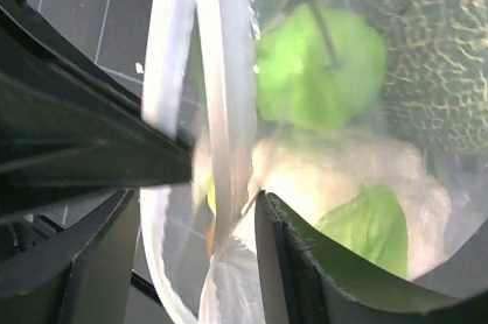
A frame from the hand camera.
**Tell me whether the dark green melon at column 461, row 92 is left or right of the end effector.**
right

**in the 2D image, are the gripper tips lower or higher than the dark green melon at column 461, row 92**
lower

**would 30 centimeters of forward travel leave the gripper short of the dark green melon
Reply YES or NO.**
NO

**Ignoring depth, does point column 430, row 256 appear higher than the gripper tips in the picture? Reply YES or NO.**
NO

